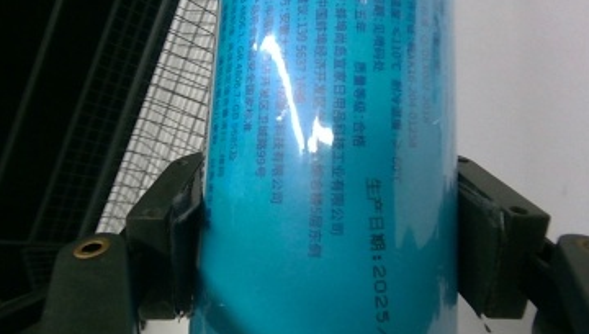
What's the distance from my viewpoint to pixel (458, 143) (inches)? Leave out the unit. 7
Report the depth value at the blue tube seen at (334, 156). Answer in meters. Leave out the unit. 0.06
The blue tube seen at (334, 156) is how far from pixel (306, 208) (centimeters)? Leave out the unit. 1
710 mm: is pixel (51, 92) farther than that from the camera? no
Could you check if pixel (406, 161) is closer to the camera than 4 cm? no
